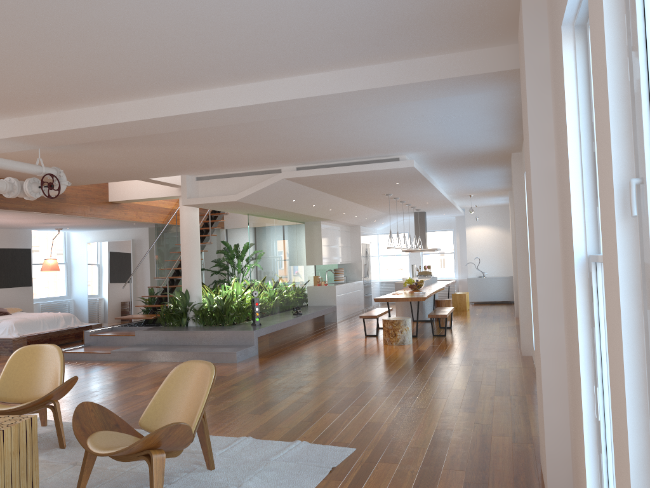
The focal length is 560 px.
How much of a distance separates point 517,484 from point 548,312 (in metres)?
1.10

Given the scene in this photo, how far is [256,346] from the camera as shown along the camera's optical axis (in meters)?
8.45

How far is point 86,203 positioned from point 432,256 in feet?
34.7

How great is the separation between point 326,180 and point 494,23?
4.78 meters

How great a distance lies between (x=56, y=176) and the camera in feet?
19.7

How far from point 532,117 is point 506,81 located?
1232mm

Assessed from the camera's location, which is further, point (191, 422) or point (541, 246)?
point (191, 422)

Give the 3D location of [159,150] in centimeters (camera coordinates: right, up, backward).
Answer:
(-190, 107, -646)

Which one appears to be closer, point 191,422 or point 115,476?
point 191,422

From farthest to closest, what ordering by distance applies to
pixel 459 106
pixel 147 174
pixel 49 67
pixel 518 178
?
pixel 147 174, pixel 518 178, pixel 459 106, pixel 49 67

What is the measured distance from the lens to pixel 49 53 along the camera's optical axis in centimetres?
369

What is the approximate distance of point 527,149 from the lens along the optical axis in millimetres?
3304

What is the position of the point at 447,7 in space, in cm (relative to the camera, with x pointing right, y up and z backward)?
(71, 137, -326)

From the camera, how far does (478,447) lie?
400 cm

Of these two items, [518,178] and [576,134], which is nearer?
[576,134]

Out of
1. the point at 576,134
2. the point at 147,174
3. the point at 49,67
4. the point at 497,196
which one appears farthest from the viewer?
the point at 497,196

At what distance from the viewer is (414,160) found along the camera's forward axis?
7.25 meters

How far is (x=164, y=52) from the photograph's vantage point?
3759mm

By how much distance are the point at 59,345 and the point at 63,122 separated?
6695mm

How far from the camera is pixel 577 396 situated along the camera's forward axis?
99.4 inches

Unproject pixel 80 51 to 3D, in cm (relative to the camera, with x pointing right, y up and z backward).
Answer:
(-160, 126, -369)

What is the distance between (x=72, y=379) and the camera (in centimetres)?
442

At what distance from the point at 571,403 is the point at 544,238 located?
2.79ft
